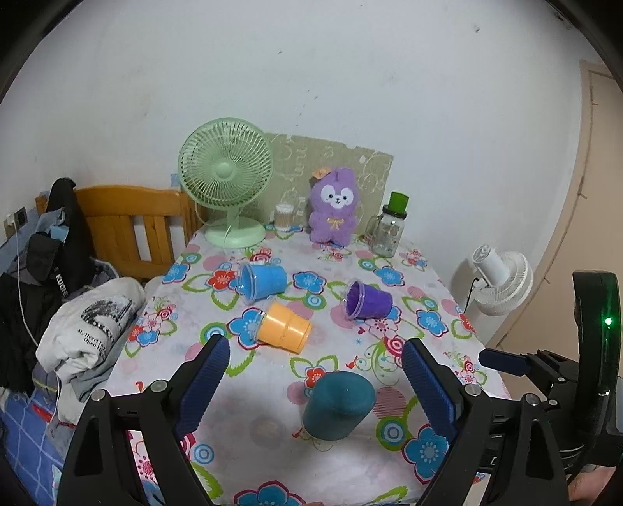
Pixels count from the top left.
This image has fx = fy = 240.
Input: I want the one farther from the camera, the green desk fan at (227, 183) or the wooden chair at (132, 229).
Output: the wooden chair
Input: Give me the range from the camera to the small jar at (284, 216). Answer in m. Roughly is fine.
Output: 0.69 m
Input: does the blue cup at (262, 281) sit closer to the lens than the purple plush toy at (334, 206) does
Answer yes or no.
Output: yes
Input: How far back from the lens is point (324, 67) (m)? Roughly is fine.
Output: 0.49 m
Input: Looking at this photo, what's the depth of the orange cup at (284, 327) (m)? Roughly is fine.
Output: 0.34 m
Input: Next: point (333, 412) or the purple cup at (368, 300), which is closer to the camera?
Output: point (333, 412)
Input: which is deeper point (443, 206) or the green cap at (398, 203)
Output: point (443, 206)
